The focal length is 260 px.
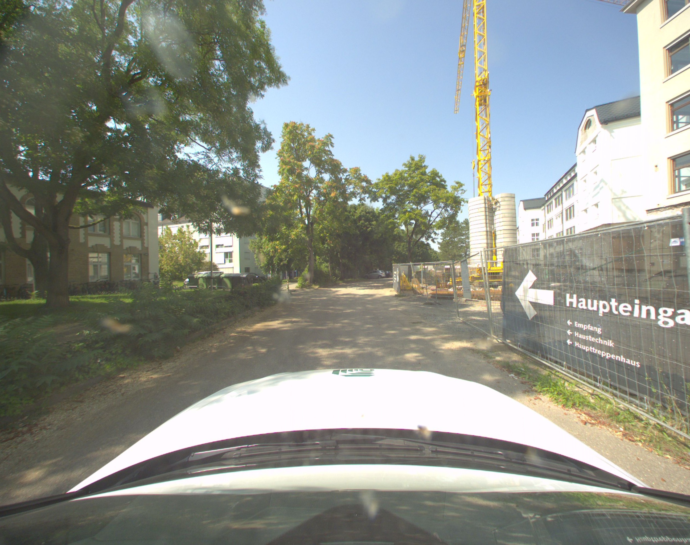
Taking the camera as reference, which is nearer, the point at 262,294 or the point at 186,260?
the point at 262,294

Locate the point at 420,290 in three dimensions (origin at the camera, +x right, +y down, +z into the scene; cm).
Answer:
(503, 135, 1832)

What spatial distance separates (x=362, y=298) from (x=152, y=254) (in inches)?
793

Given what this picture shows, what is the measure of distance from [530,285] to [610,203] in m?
36.0

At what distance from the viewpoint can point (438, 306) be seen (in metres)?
11.5

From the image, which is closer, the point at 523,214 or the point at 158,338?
the point at 158,338

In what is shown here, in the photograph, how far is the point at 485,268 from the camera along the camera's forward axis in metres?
5.43

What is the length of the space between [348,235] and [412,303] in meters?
16.1

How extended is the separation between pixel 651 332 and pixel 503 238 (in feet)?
56.6

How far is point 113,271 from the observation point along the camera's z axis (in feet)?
67.5

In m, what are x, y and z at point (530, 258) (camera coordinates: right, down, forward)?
(3.01, -0.20, 4.30)

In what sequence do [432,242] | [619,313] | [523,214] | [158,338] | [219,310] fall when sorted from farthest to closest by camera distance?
[523,214] > [432,242] > [219,310] > [158,338] > [619,313]

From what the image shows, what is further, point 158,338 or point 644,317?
point 158,338

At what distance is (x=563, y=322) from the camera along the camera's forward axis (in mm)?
3608

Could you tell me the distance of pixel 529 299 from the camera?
432 centimetres

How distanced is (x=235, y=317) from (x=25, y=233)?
1952cm

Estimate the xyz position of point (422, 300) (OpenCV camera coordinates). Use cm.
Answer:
(387, 153, 1376)

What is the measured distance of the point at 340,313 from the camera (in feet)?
32.5

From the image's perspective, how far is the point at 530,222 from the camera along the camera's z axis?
68.8 m

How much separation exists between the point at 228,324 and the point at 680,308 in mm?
8238

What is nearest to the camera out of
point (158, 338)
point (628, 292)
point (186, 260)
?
point (628, 292)

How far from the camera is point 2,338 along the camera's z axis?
3.04 meters

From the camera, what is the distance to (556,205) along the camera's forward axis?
57160 mm
